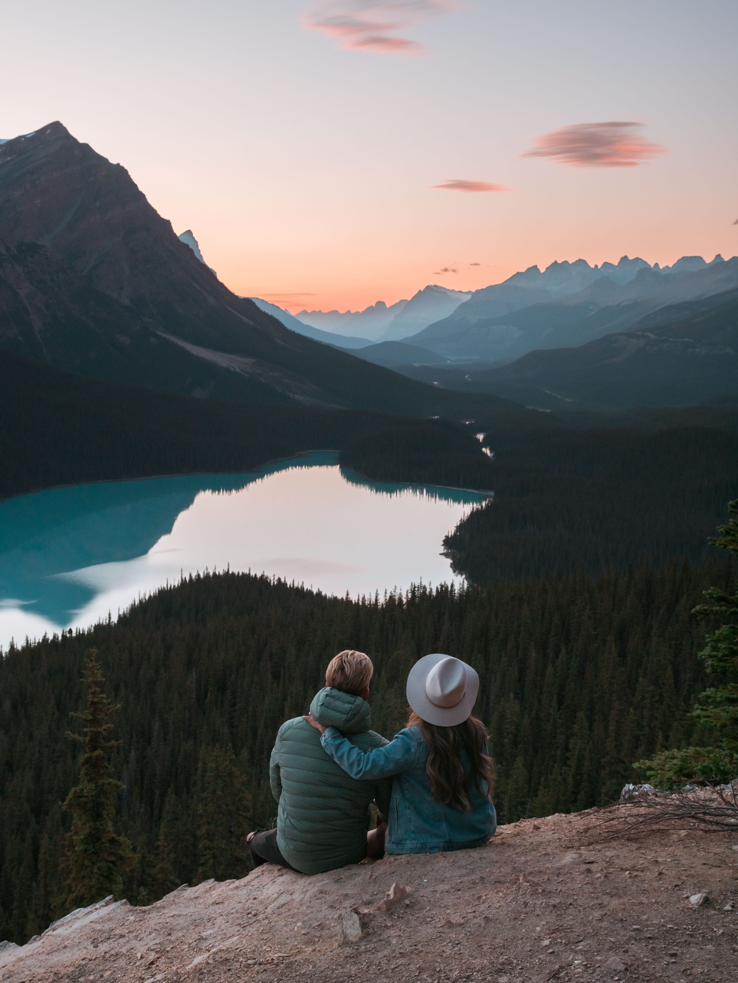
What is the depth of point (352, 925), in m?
7.840
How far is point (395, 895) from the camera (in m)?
8.141
